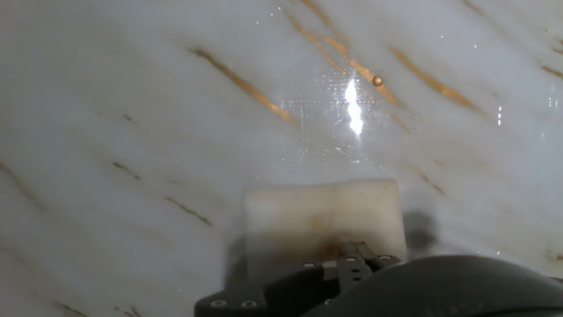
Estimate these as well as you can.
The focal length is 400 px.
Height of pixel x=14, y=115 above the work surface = 0 millimetres
